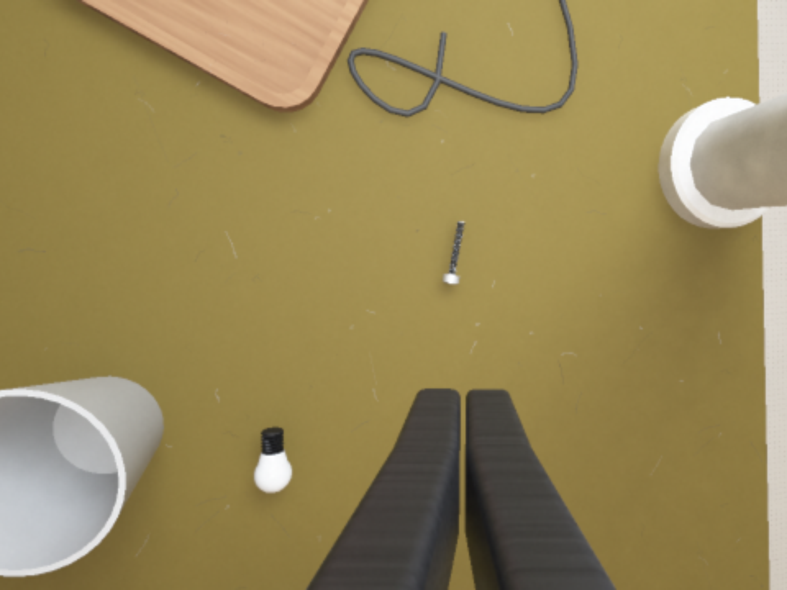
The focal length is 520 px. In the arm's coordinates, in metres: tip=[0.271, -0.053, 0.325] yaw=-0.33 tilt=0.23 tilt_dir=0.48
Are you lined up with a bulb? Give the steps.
Bulb: pixel (272, 462)
Spot straight below the gripper: (403, 303)
Offset right in the image ≈ -0.082 m
Offset up in the image ≈ -0.098 m
Image right, in the arm's axes = (cos(yaw), sin(yaw)) = (cos(-0.33), sin(-0.33)) = (0.946, -0.324)
Image up, in the arm's axes = (-sin(yaw), cos(yaw)) = (0.324, 0.946)
Move = offset right × image right + offset up × image up = -0.082 × (0.946, -0.324) + (-0.098) × (0.324, 0.946) = (-0.109, -0.066) m
Goal = tip + move = (0.271, -0.053) + (-0.109, -0.066) = (0.162, -0.119) m
Length of the move = √((-0.109)² + (-0.066)²) = 0.127 m
Lined up (within 0.02 m)? 0.127 ≥ 0.02, so no
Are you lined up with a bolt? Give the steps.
Bolt: pixel (454, 258)
Spot straight below the gripper: (403, 303)
Offset right in the image ≈ 0.034 m
Offset up in the image ≈ 0.032 m
Image right, in the arm's axes = (cos(yaw), sin(yaw)) = (cos(-0.33), sin(-0.33)) = (0.946, -0.324)
Image up, in the arm's axes = (-sin(yaw), cos(yaw)) = (0.324, 0.946)
Move = offset right × image right + offset up × image up = 0.034 × (0.946, -0.324) + 0.032 × (0.324, 0.946) = (0.043, 0.019) m
Goal = tip + move = (0.271, -0.053) + (0.043, 0.019) = (0.314, -0.034) m
Length of the move = √(0.043² + 0.019²) = 0.047 m
Lined up (within 0.02 m)? 0.047 ≥ 0.02, so no
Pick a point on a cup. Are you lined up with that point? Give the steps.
Cup: pixel (43, 471)
Spot straight below the gripper: (403, 303)
Offset right in the image ≈ -0.210 m
Offset up in the image ≈ -0.095 m
Image right, in the arm's axes = (cos(yaw), sin(yaw)) = (cos(-0.33), sin(-0.33)) = (0.946, -0.324)
Image up, in the arm's axes = (-sin(yaw), cos(yaw)) = (0.324, 0.946)
Move = offset right × image right + offset up × image up = -0.210 × (0.946, -0.324) + (-0.095) × (0.324, 0.946) = (-0.229, -0.022) m
Goal = tip + move = (0.271, -0.053) + (-0.229, -0.022) = (0.042, -0.075) m
Length of the move = √((-0.229)² + (-0.022)²) = 0.230 m
Lined up (within 0.02 m)? 0.230 ≥ 0.02, so no
